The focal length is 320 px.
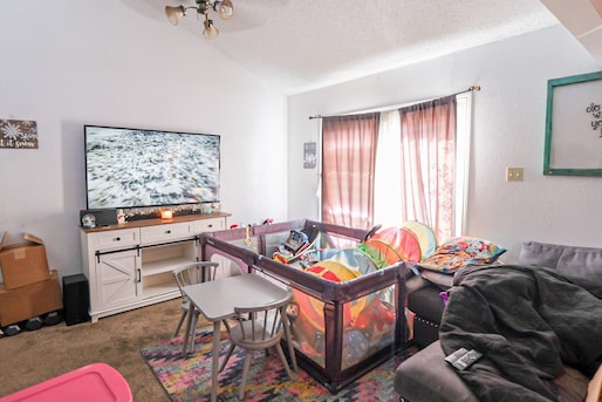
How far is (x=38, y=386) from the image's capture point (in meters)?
1.09

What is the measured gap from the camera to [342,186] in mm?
3819

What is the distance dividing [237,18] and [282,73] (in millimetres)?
963

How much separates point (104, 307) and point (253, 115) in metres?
2.79

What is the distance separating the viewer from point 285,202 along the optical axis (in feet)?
15.3

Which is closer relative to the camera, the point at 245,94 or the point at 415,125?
the point at 415,125

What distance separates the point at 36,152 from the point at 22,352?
1649mm

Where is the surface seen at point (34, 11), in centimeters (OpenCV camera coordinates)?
(-234, -166, 259)

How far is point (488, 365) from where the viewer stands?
4.51 feet

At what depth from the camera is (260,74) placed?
4.09 m

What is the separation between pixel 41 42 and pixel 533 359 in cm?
411

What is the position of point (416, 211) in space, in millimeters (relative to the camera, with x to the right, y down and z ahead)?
(1102, 98, 3133)

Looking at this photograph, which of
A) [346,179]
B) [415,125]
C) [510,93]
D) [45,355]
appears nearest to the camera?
[45,355]

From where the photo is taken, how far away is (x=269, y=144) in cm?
441

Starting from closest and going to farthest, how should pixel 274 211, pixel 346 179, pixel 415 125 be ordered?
pixel 415 125 → pixel 346 179 → pixel 274 211

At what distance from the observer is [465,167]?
9.23 ft

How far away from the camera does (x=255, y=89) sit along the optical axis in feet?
13.7

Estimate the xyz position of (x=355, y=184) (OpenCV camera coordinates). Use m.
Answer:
(0.61, -0.19, 3.69)

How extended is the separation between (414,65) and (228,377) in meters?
3.12

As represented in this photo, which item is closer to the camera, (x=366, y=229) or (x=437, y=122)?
(x=437, y=122)

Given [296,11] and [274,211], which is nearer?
[296,11]

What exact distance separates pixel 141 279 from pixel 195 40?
271 cm

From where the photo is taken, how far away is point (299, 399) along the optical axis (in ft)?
6.07
